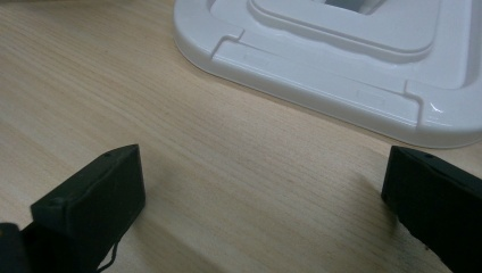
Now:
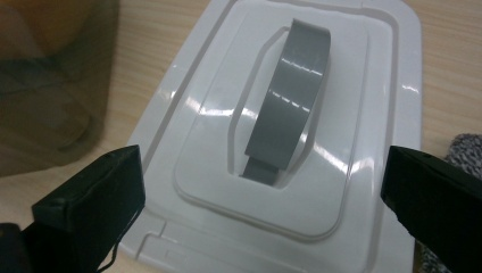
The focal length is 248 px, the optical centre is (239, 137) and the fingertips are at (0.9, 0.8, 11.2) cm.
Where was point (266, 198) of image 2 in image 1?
[352, 20]
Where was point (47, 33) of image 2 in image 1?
out of view
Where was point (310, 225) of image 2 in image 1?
[405, 42]
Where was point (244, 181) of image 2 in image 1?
[329, 7]
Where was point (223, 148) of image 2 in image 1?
out of view
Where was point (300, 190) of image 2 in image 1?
[389, 17]
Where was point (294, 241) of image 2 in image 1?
[384, 62]
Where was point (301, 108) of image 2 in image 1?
out of view
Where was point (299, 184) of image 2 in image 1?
[387, 13]
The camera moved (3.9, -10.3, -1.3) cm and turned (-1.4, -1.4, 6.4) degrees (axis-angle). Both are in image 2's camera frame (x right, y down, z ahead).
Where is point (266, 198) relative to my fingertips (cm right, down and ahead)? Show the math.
Match in image 1: (352, 20)
Lens distortion: small
With the camera's turn undone = (352, 20) rotated by (1.4, 1.4, -6.4) degrees = (346, -1)
Shift in y = -1 - 198 = -199 px
Pixels from centre = -1 - 137 = -138 px
Depth = (focal length * move down - pixels from centre * move ahead) / shift = (248 * (-10.3) - (-138) * (-1.3)) / (-199) = (-2554.4 - 179.4) / (-199) = -2733.8 / (-199) = 13.7 cm
Right of the camera = (x - centre x) * depth / focal length = (266 - 239) * 13.7 / 248 = 1.5 cm
Down from the camera = (y - centre y) * depth / focal length = (198 - 137) * 13.7 / 248 = 3.4 cm
From the fingertips = (right, down, depth) - fingertips = (1.5, 3.4, 13.7) - (0.9, 0.8, 11.2) = (0.6, 2.6, 2.5) cm
Between the fingers? no
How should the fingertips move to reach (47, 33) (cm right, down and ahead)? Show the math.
Match in image 1: out of view, so can't triangulate
Depth: about 17.1 cm
Right of the camera: about -13.5 cm
Down from the camera: about -7.3 cm
From the fingertips = (right, down, depth) - fingertips = (-13.5, -7.3, 17.1) - (0.9, 0.8, 11.2) = (-14.4, -8.1, 5.9) cm
Between the fingers? no
